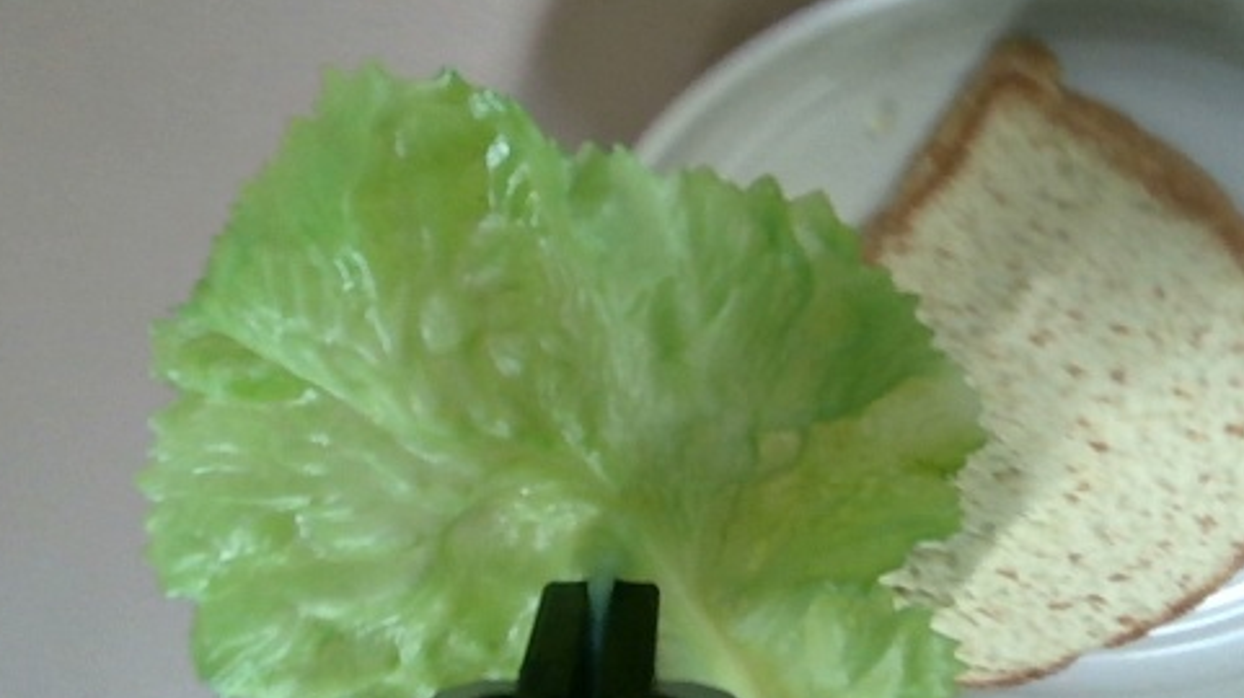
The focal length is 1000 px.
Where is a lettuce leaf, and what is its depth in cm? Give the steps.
Location: (477, 365)
Edge pixels: (161, 376), (964, 459)
Apparent size = sqrt((964 - 161)^2 + (459 - 376)^2) = 807 px
Physical size: about 12.3 cm
Distance = focal length * physical size / apparent size = 1000 * 12.3 / 807 = 15.2 cm
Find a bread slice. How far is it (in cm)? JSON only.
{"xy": [1196, 391], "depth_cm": 19.7}
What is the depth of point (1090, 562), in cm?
22.1
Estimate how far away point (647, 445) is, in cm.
14.6
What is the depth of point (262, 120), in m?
0.248
